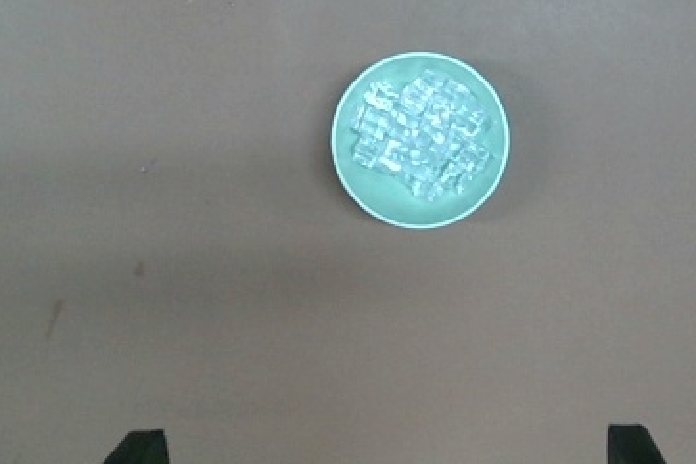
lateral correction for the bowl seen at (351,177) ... 52 mm left
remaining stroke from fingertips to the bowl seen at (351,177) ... 417 mm
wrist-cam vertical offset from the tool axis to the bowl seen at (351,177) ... 6 mm up
